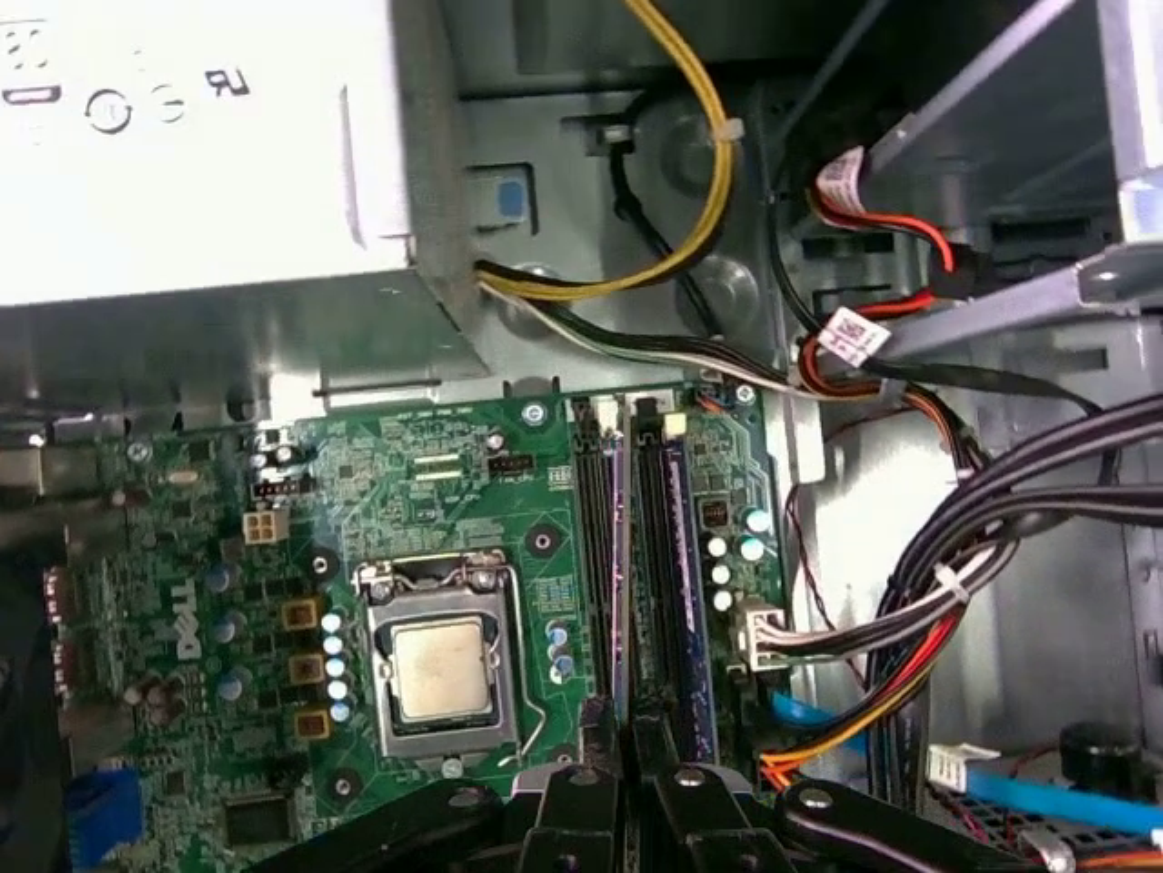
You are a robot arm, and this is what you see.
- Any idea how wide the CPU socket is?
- approx. 1.8 inches
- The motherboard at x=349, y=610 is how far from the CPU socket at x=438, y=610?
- approx. 1.2 inches
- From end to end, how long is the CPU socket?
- approx. 2.6 inches
